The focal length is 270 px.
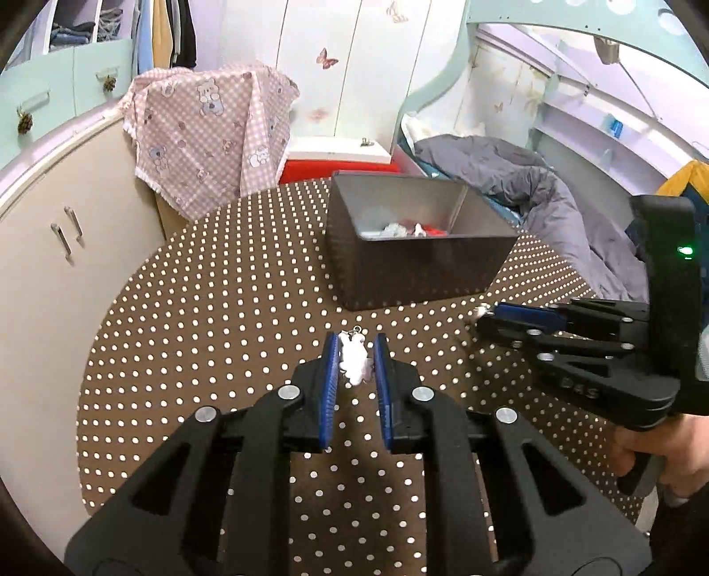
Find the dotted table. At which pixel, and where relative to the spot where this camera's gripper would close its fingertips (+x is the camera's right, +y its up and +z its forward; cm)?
[222,310], offset (-9.7, 0.8, 5.0)

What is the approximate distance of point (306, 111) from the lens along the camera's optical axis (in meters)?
1.371

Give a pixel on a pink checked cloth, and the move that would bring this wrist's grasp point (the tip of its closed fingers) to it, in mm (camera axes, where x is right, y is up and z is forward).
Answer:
[208, 133], offset (-481, 494, 584)

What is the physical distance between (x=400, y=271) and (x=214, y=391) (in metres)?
0.143

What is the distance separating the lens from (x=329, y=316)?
0.195 metres

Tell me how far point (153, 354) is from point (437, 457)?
0.593ft

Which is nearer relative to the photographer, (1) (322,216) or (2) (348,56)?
(1) (322,216)

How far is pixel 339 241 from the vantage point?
0.663ft

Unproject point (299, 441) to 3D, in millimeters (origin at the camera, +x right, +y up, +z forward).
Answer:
(-16, -46, 64)

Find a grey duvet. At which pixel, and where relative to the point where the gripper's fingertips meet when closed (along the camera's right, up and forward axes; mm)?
(532, 186), offset (744, 405, 811)

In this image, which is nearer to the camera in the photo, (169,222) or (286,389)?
(286,389)

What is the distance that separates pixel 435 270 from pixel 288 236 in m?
0.141

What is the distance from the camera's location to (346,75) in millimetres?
1258

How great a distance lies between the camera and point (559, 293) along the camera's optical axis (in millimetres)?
259

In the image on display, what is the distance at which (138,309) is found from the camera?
16.2 cm

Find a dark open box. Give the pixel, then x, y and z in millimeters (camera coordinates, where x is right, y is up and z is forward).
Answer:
(421, 275), at (46, -1, 190)

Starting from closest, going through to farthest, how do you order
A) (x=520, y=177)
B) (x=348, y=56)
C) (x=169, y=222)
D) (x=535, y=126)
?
(x=169, y=222), (x=520, y=177), (x=348, y=56), (x=535, y=126)

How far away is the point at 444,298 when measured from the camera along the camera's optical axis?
0.731ft

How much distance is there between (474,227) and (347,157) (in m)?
1.233

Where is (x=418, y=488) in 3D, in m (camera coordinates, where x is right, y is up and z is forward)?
(0.034, -0.118, 0.114)

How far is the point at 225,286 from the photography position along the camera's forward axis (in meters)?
0.197

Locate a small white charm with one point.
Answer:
(352,364)
